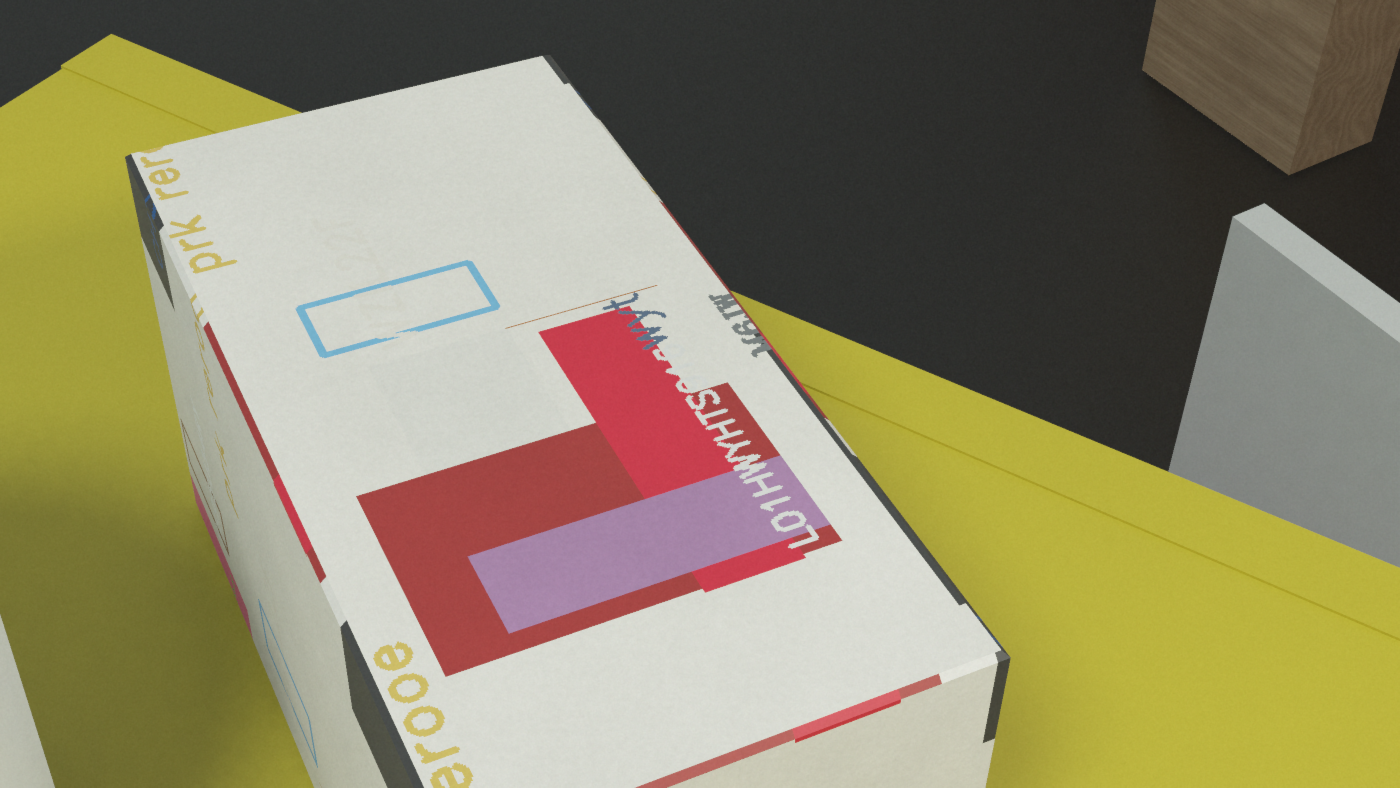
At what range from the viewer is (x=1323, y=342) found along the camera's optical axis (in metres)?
0.904

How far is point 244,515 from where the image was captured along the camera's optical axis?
26.7 cm

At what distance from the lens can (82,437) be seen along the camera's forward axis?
1.097 feet

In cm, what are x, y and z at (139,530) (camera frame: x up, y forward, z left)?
(-2.2, 31.9, 8.9)

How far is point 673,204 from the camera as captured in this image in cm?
250.8

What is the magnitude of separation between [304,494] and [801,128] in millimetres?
2440

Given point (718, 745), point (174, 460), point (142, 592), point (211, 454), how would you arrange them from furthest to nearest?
point (174, 460), point (142, 592), point (211, 454), point (718, 745)

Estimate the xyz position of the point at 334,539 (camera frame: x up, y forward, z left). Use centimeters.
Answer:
(-1.6, 22.4, 4.1)

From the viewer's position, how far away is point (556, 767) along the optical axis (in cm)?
20.2

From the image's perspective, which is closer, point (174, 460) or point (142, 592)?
point (142, 592)

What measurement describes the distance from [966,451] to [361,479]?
134mm

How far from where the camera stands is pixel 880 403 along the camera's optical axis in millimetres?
344

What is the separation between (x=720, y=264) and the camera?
2.422 m

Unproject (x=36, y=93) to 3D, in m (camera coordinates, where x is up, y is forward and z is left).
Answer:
(0.061, 0.408, 0.134)

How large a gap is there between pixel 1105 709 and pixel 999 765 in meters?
0.020

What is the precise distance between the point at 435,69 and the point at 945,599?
8.429ft

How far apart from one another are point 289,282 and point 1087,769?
0.131 meters

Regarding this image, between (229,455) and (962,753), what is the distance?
104 millimetres

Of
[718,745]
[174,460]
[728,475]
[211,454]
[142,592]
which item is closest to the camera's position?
[718,745]

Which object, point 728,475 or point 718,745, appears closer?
point 718,745

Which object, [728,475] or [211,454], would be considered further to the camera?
[211,454]

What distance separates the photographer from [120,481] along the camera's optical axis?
327 mm

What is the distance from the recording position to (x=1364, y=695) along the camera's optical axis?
0.985ft
